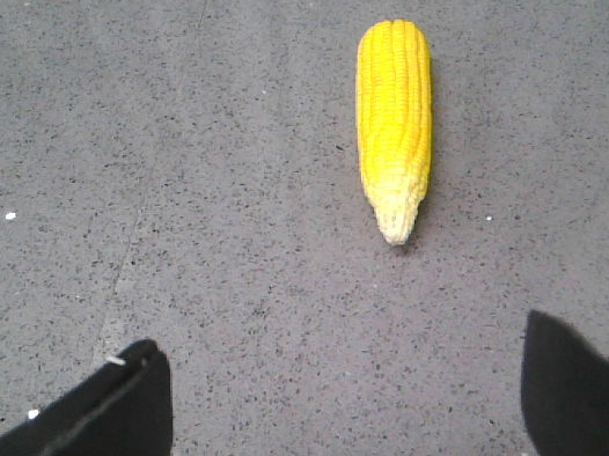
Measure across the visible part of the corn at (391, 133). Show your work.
Actual span ≈ 4.6 cm
Opposite edges: (357, 133), (432, 133)
Span in the image = 432 - 357 = 75 px
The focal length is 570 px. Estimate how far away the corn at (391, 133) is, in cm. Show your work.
Depth = focal length · actual span / span in the image = 570 · 4.6 / 75 = 35.0 cm
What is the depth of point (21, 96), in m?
0.424
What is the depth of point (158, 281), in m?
0.328
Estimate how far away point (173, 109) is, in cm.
41.6
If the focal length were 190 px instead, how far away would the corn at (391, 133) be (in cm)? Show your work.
Depth = focal length · actual span / span in the image = 190 · 4.6 / 75 = 11.7 cm
